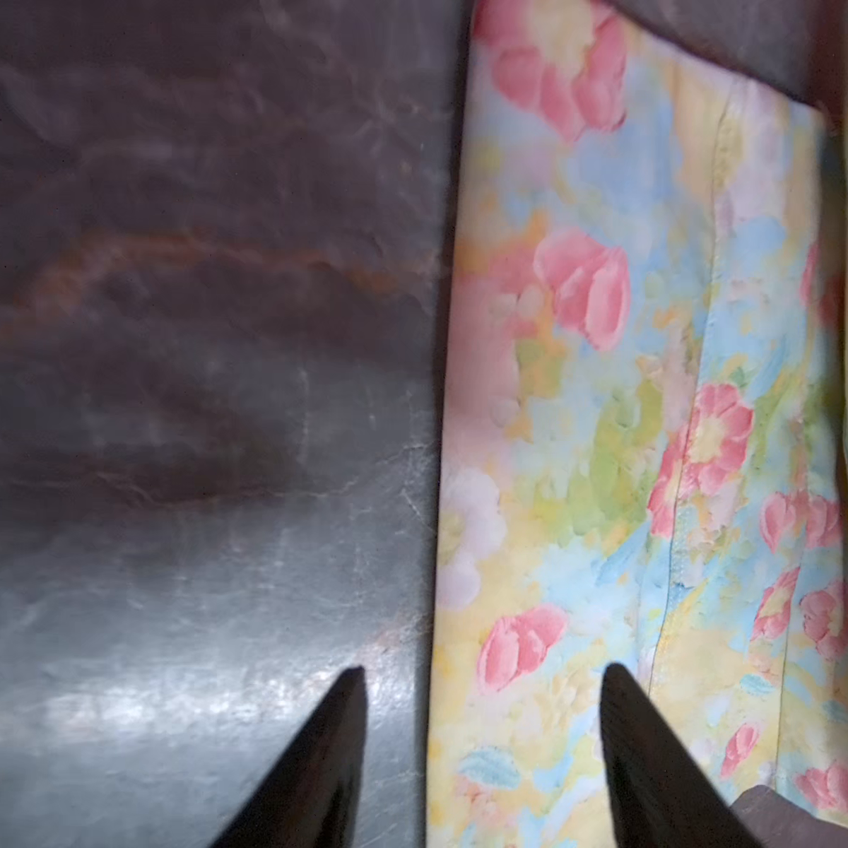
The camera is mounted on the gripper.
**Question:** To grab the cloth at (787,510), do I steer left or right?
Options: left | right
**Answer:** right

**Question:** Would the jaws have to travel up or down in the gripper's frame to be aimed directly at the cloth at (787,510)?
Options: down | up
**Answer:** down

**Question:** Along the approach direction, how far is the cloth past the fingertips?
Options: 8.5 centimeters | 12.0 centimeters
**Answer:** 12.0 centimeters

